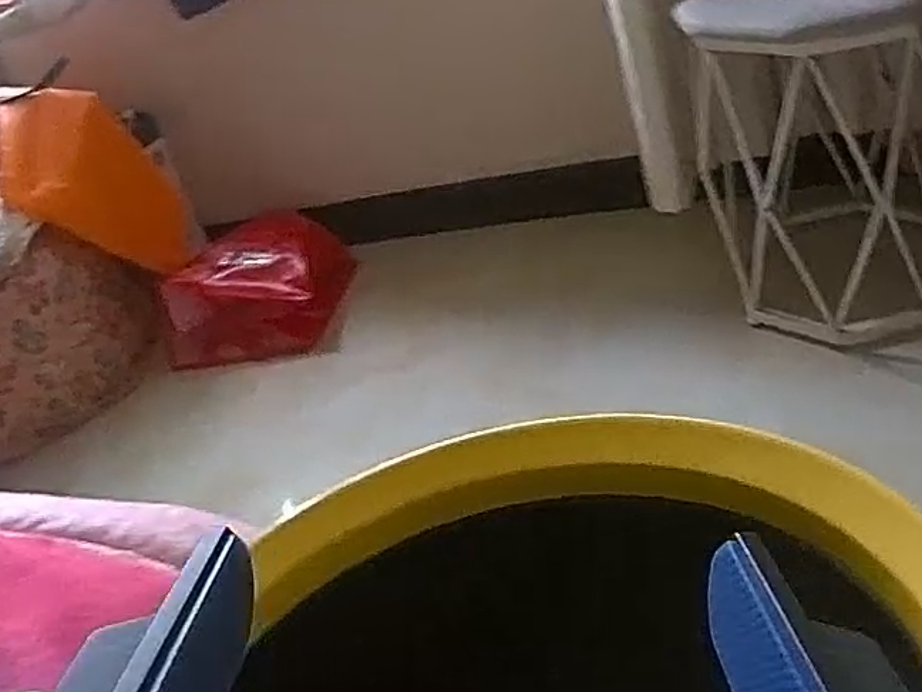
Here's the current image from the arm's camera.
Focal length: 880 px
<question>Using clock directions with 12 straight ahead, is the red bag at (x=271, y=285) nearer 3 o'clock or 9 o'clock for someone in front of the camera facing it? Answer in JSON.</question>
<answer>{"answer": "3 o'clock"}</answer>
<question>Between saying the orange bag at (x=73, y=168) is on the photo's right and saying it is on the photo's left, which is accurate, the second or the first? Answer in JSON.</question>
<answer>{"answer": "the second"}</answer>
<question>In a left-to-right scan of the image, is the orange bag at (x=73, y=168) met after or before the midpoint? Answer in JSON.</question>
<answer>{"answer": "before"}</answer>
